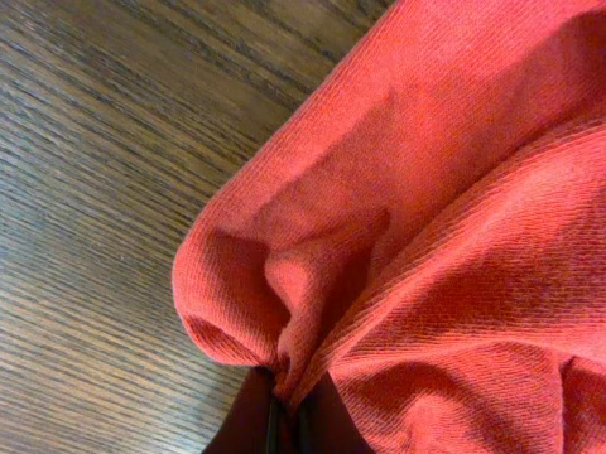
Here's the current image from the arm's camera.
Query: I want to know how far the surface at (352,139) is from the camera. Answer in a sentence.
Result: In this image, the depth of the surface at (352,139) is roughly 0.086 metres.
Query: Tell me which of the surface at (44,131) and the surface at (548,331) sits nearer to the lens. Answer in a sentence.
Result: In this photo, of the surface at (44,131) and the surface at (548,331), the one closer to the camera is the surface at (44,131).
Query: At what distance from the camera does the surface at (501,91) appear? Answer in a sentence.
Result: The distance between the lens and the surface at (501,91) is 0.090 metres.
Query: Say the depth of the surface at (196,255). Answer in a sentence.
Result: The range from the camera to the surface at (196,255) is 0.085 metres.
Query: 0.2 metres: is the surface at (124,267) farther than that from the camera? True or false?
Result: false
